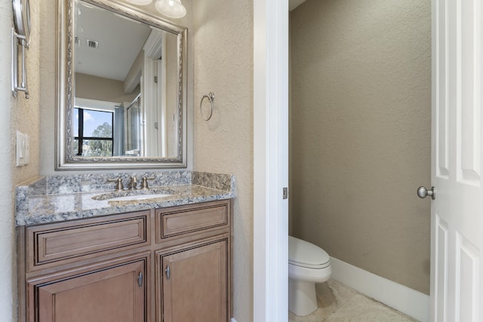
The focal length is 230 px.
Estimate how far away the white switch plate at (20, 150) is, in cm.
83.1
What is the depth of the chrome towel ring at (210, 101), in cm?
158.8
